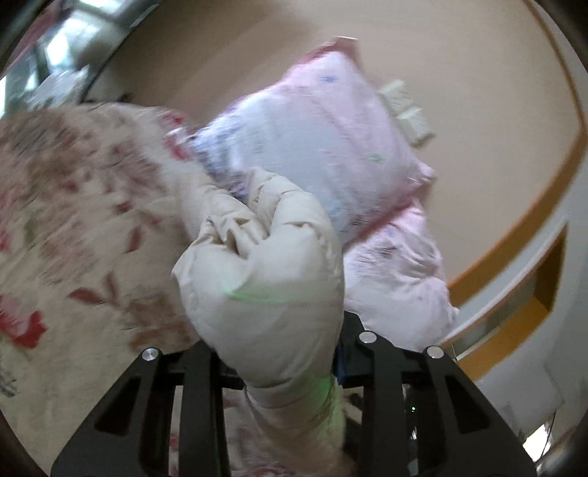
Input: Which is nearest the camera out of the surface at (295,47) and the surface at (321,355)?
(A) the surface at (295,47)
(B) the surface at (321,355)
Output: B
